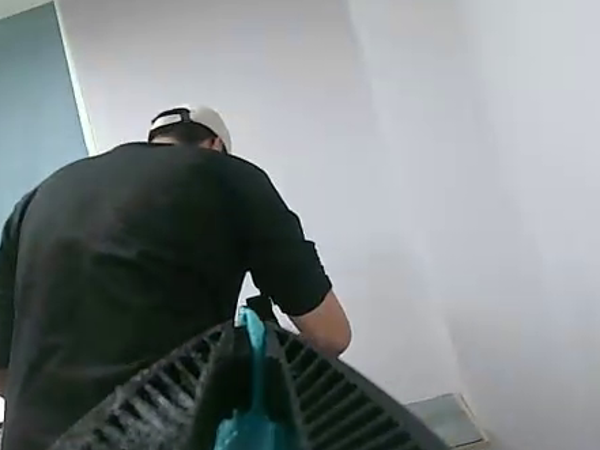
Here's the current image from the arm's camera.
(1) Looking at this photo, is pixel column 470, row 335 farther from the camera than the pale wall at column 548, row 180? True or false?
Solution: True
